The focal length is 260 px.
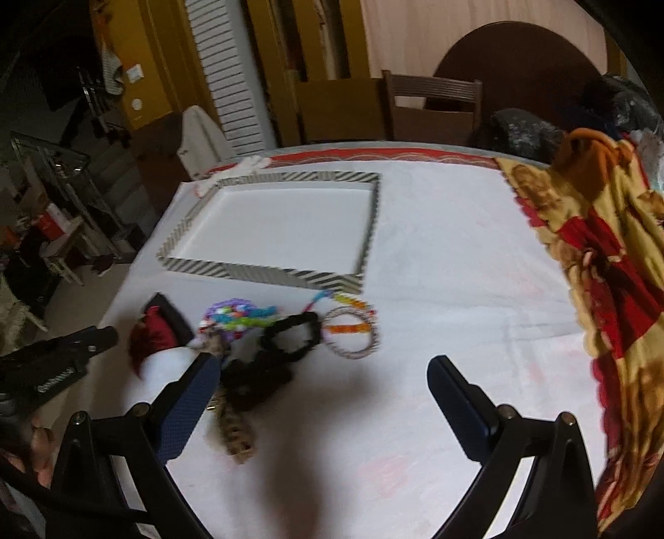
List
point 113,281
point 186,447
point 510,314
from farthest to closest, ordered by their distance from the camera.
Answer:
point 113,281 > point 510,314 > point 186,447

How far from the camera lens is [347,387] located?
0.230 m

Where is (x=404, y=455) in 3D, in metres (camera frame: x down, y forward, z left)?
(0.153, 0.180, -0.074)

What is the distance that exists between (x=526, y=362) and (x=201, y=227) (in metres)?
0.542

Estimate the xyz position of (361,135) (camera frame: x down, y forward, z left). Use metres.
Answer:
(-0.604, 0.899, -0.167)

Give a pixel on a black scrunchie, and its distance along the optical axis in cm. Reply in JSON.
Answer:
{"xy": [290, 336], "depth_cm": 27.2}

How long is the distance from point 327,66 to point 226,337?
105.0 cm

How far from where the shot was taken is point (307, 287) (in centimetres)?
30.6

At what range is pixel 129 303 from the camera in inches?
13.62

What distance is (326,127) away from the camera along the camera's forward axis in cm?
90.2

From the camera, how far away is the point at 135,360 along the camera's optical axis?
252mm

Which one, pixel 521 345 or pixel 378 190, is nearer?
pixel 521 345

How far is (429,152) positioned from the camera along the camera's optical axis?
50.4cm

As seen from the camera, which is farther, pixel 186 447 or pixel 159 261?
pixel 159 261

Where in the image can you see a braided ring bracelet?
(353, 333)

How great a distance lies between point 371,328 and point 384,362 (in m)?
0.040

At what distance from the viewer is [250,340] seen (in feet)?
0.900

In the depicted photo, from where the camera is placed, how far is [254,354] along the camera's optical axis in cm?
26.3

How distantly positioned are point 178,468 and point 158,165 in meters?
1.201
